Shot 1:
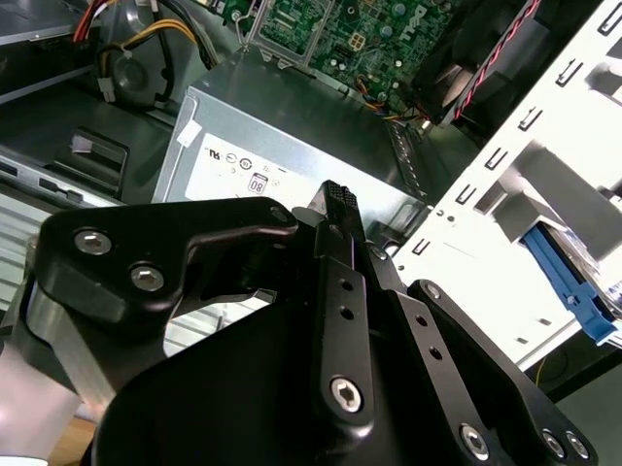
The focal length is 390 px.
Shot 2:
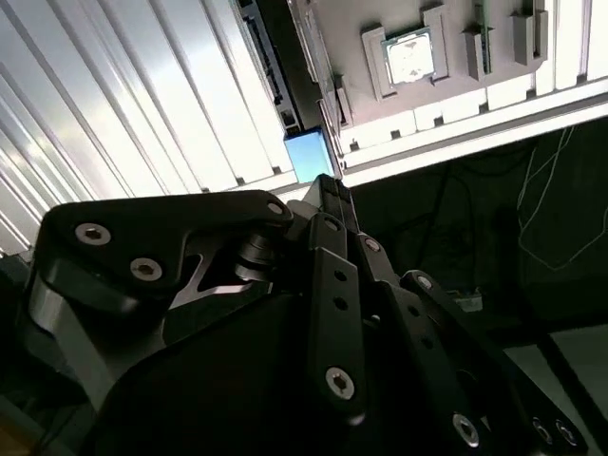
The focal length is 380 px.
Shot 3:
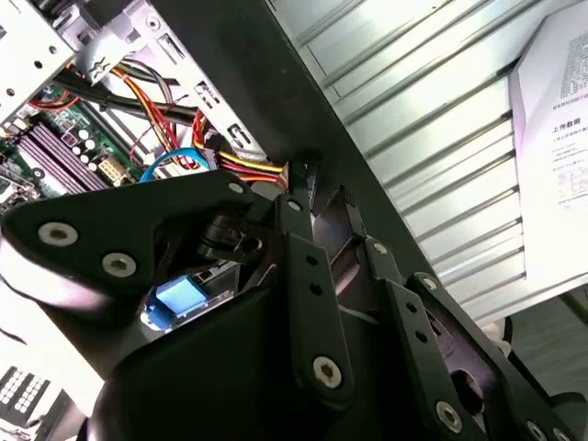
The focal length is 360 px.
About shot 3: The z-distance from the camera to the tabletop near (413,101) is 32.8 cm.
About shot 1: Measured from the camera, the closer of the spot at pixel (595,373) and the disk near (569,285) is the disk near (569,285).
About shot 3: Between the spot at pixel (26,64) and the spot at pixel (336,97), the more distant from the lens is the spot at pixel (336,97).
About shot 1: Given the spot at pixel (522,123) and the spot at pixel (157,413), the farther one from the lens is the spot at pixel (522,123).
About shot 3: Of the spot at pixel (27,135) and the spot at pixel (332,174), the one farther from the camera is the spot at pixel (27,135).
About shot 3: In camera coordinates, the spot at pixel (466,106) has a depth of 33.0 cm.
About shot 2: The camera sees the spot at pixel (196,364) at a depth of 6.5 cm.
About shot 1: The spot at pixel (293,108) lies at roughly 23.4 cm from the camera.
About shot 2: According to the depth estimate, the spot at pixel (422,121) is 34.0 cm from the camera.
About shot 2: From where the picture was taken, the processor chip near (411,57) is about 29.3 cm away.
